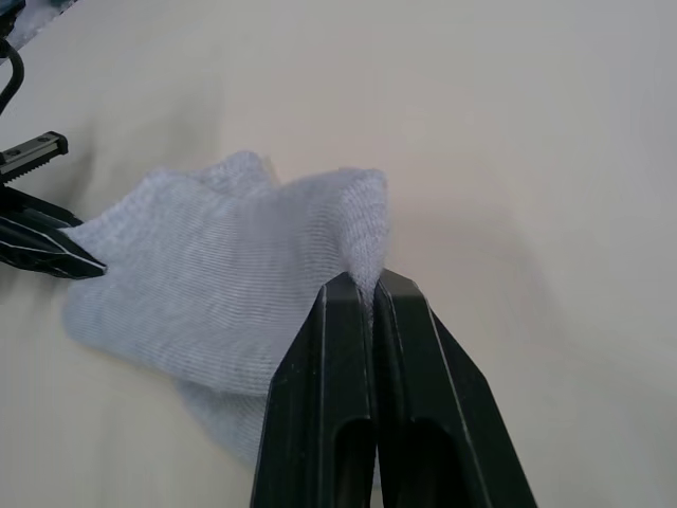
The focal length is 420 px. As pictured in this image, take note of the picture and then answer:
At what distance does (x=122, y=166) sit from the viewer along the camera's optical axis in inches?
11.29

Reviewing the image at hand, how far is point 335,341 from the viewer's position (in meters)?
0.066

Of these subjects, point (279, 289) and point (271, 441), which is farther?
point (279, 289)

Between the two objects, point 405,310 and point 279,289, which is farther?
point 279,289

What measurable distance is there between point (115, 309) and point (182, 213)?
2.01 inches

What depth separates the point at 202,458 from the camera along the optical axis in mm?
138

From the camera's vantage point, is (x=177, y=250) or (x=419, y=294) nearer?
(x=419, y=294)

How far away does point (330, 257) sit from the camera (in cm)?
11.1

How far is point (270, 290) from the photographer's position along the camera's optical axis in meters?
0.138

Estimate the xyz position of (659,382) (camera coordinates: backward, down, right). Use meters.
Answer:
(-0.103, 0.033, 0.080)

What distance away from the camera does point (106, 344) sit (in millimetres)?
177

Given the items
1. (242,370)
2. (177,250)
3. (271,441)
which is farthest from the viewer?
(177,250)

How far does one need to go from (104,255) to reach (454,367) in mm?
187

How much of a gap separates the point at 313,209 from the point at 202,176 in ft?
0.366

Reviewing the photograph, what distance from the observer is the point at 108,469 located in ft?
0.511

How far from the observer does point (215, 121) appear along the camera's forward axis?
26.8 cm

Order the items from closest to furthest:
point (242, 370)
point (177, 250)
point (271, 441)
point (271, 441)
point (242, 370)
point (177, 250)

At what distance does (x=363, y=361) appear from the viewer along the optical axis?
6.4cm

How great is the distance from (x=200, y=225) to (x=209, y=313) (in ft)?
0.154

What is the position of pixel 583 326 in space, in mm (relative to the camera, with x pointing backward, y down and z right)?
(-116, 22, 69)

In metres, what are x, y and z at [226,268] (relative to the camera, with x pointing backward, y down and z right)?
(-0.161, 0.007, -0.044)

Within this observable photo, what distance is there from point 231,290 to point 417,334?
10.0 centimetres

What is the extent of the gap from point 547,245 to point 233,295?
0.356 feet
